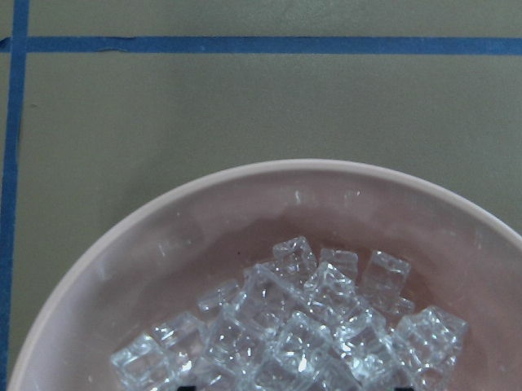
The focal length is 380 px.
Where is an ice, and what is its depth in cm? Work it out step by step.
Position in the image: (343, 260)
Edge pixels: (322, 249), (357, 268)
Size in pixels = sqrt((357 - 322)^2 + (268 - 249)^2) = 40 px
True size: about 1.9 cm
Depth = focal length * true size / size in pixels = 380 * 1.9 / 40 = 18.1 cm
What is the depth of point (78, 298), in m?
0.131
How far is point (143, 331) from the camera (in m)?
0.182
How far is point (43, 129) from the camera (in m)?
0.226
